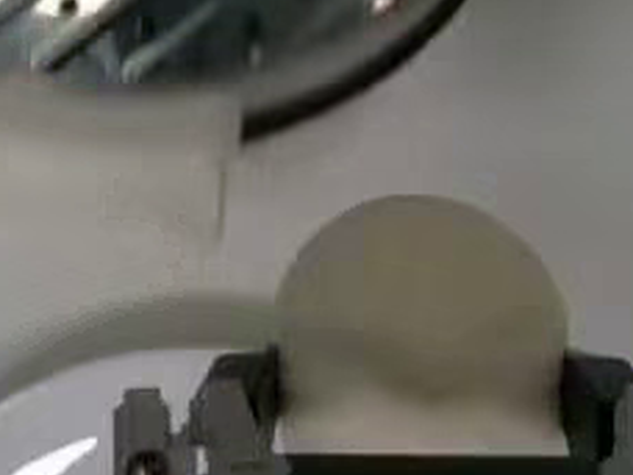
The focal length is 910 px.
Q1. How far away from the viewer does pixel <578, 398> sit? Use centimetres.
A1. Looks like 21 centimetres.

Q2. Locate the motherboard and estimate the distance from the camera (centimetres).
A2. I can't spot any motherboard.

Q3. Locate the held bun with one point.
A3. <415, 326>

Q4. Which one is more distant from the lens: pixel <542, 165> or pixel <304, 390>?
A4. It's pixel <542, 165>.

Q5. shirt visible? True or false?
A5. False

